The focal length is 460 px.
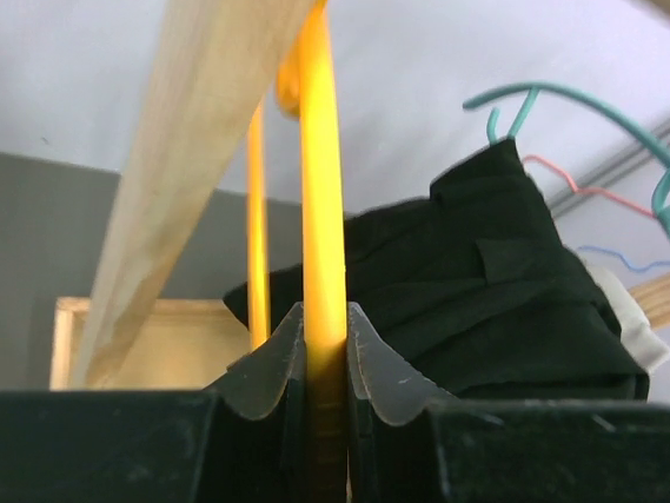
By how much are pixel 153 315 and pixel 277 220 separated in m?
0.260

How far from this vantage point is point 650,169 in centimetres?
77.3

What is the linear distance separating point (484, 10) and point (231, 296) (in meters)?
0.415

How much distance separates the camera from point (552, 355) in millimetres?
259

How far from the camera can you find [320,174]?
11.2 cm

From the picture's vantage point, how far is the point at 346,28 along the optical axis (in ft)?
1.647

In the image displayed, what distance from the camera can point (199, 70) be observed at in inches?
3.59

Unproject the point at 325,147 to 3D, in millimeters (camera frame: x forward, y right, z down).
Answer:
(114, -2, -26)

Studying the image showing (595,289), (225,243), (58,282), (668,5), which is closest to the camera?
(668,5)

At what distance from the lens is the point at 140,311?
0.629 feet

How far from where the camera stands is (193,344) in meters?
0.568

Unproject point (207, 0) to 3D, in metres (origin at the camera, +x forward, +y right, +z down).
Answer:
(0.084, -0.024, -0.046)

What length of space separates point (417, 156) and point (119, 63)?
0.432m

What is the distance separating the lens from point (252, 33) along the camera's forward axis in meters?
0.086

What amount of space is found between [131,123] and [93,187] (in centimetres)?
11.2

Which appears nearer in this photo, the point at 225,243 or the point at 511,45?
the point at 511,45

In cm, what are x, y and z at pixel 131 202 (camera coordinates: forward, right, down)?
(14.7, -6.6, -1.6)

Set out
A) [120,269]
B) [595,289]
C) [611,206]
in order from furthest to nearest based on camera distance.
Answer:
[611,206] > [595,289] > [120,269]

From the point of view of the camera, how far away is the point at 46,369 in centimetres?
48.0

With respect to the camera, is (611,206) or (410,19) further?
(611,206)

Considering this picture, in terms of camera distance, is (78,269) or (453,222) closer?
(453,222)

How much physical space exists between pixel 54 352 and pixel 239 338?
0.714 feet

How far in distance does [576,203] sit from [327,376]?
2.972 ft
